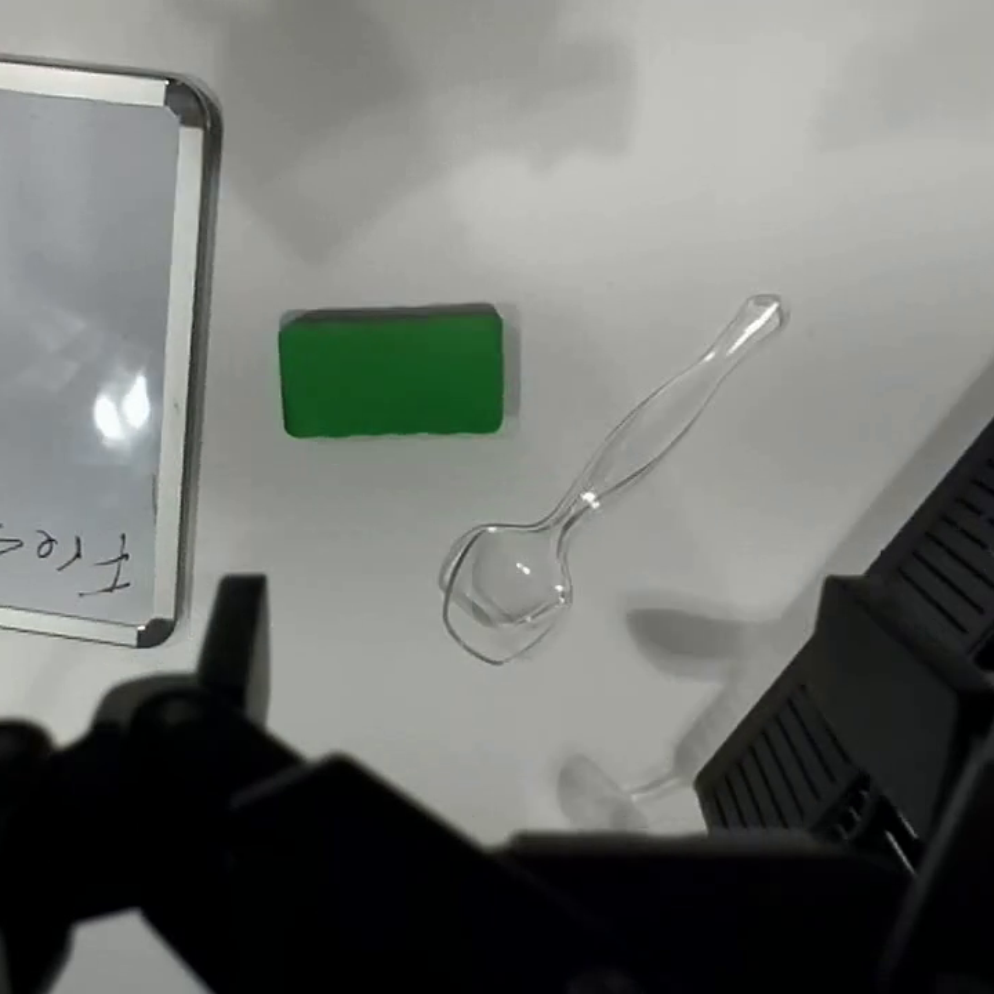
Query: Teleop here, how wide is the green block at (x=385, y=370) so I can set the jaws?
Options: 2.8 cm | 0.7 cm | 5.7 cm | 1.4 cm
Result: 5.7 cm
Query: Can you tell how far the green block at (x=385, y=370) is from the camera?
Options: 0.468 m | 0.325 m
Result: 0.468 m
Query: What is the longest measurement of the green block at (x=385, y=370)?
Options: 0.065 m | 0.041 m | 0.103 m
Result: 0.103 m
